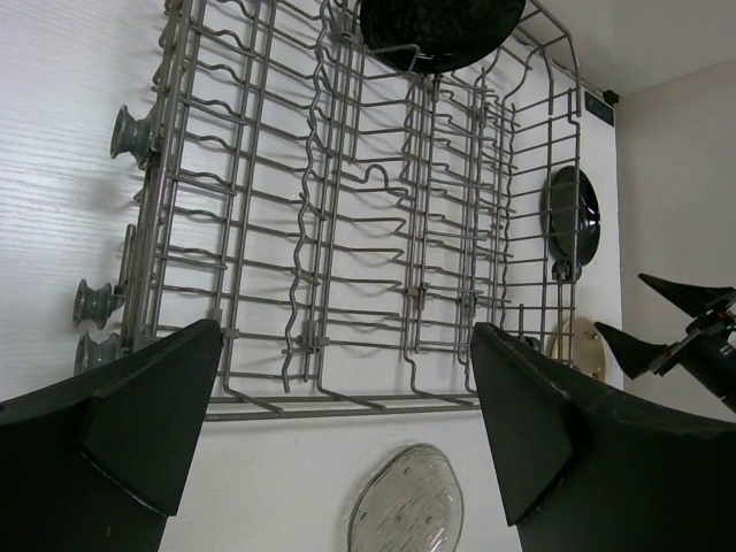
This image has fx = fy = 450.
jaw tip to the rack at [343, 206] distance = 290 mm
